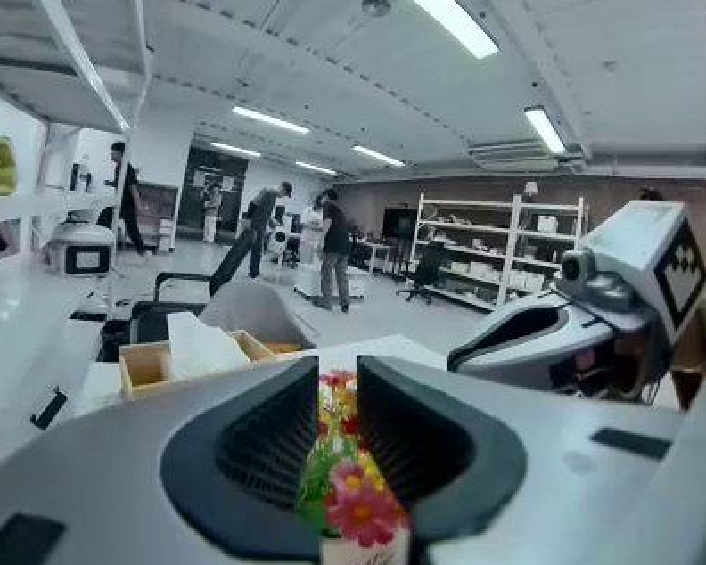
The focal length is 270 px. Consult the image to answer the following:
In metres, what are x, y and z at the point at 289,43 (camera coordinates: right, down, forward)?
(-0.610, -2.365, 1.983)

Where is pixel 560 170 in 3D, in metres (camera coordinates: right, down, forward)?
(3.288, -1.595, 3.421)

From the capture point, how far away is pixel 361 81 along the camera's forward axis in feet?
8.36

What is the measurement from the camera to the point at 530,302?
0.21 m

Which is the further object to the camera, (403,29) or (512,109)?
(512,109)

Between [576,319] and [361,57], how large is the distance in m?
3.04

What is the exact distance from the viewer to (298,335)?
107.6 centimetres

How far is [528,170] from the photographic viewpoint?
3.72 metres

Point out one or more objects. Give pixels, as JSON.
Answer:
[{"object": "flower", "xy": [348, 494]}]

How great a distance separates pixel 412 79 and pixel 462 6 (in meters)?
1.51

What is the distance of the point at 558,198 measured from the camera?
3503mm

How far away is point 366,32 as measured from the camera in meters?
1.77

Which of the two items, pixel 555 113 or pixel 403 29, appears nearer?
pixel 403 29

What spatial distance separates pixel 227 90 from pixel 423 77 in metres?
2.75

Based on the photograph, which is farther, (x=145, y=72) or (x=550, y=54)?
(x=550, y=54)

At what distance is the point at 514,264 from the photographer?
400.3 centimetres

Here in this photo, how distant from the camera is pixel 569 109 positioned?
2.09 m

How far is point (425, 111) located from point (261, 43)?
7.350ft
